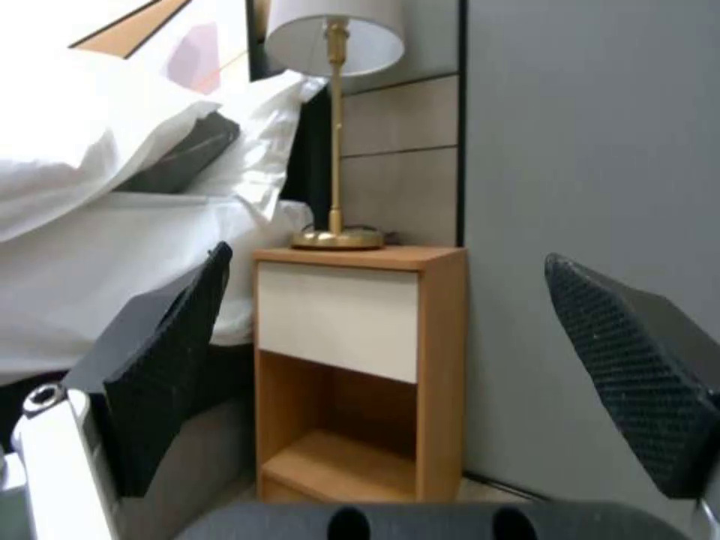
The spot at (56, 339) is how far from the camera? 497 mm
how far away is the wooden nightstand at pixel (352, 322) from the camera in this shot 677 mm
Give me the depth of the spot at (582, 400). 778 mm
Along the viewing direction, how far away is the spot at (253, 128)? 866 mm
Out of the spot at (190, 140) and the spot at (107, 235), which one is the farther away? The spot at (190, 140)
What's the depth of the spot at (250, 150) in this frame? 853 mm
